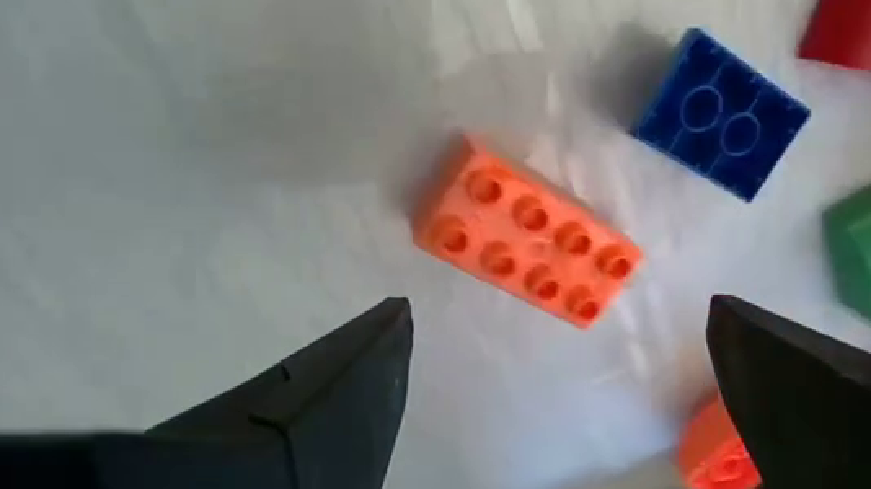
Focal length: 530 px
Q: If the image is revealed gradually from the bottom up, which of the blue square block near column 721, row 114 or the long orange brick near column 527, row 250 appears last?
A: the blue square block
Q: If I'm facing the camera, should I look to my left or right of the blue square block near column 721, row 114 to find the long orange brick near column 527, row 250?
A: right
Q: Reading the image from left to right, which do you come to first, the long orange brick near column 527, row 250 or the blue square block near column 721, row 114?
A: the long orange brick
